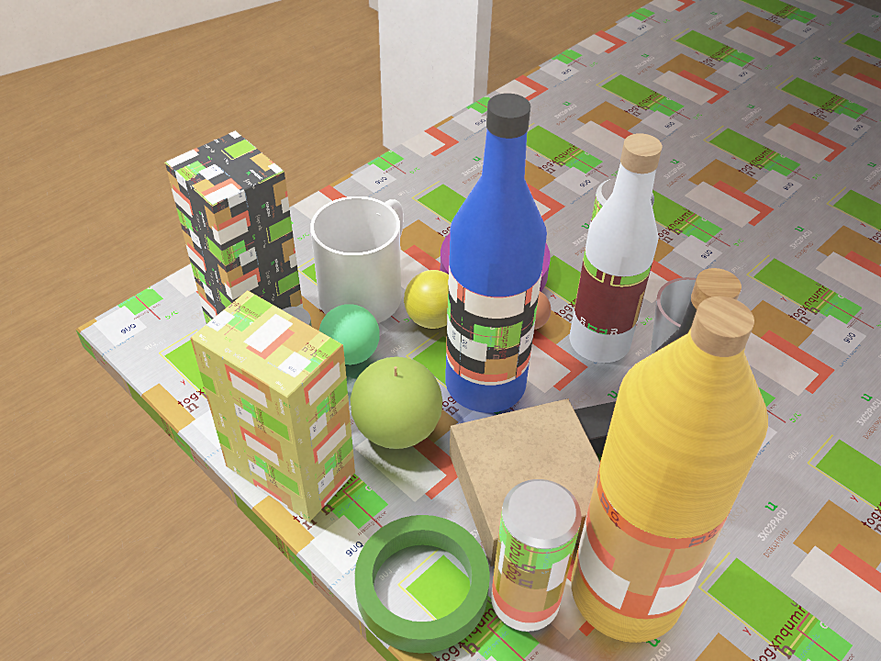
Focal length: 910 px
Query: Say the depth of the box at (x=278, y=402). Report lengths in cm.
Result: 63.9 cm
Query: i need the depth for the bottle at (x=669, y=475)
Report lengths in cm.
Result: 52.4 cm
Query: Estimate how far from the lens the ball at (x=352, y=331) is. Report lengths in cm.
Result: 82.3 cm
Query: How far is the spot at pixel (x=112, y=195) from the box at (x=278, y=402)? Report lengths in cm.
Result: 199.8 cm
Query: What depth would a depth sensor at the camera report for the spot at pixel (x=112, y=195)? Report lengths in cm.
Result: 243.8 cm
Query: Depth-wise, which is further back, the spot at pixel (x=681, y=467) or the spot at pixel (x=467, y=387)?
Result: the spot at pixel (x=467, y=387)
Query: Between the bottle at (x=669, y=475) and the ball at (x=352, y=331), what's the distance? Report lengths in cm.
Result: 37.5 cm
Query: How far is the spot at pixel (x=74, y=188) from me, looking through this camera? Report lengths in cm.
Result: 245.3 cm
